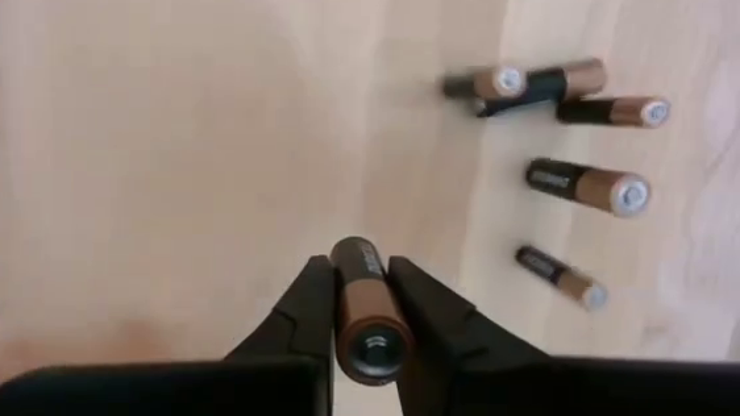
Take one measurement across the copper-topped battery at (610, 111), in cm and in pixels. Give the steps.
True size ≈ 3.7 cm
Edge pixels: (557, 111), (669, 111)
Size in the image = 669 - 557 = 112 px
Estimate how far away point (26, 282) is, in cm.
16.1
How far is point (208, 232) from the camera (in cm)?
16.3
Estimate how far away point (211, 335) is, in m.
0.171
